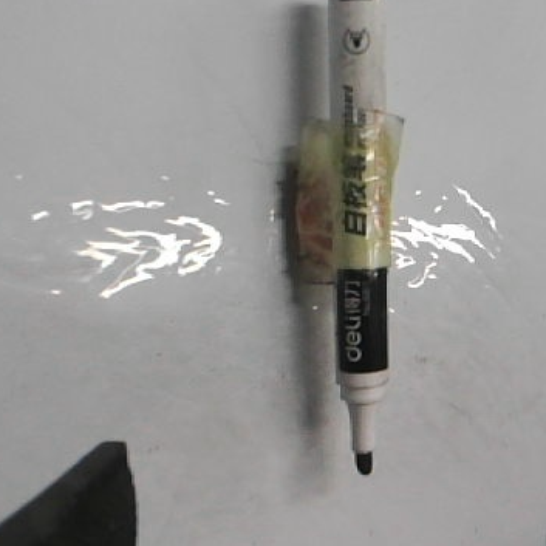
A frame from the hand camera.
Fingertips to the marker, what's the distance? -> Approximately 0.096 m
